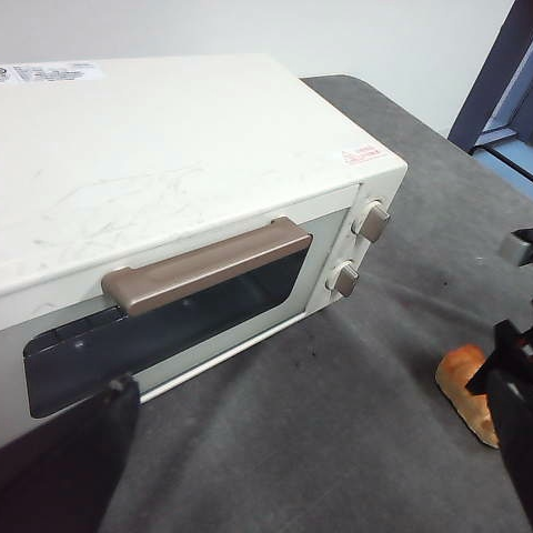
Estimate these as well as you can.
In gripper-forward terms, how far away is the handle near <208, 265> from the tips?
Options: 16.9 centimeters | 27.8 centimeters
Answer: 16.9 centimeters
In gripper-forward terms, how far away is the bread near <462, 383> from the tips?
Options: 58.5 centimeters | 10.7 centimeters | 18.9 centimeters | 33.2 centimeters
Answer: 33.2 centimeters
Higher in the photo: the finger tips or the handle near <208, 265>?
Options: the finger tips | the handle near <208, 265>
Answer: the handle near <208, 265>
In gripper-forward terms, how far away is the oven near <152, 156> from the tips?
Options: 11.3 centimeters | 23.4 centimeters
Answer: 23.4 centimeters
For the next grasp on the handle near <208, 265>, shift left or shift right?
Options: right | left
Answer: left
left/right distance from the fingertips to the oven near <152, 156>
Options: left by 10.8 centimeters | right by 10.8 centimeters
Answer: left by 10.8 centimeters
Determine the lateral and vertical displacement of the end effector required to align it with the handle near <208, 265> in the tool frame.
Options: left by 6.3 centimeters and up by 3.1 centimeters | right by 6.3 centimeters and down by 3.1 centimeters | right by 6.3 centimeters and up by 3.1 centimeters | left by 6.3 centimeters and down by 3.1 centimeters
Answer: left by 6.3 centimeters and down by 3.1 centimeters
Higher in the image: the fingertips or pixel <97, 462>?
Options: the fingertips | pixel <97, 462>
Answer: the fingertips
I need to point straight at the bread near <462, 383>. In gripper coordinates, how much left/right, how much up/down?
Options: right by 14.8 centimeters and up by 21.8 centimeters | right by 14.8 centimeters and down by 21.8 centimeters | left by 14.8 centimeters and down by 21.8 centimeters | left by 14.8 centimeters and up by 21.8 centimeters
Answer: right by 14.8 centimeters and down by 21.8 centimeters
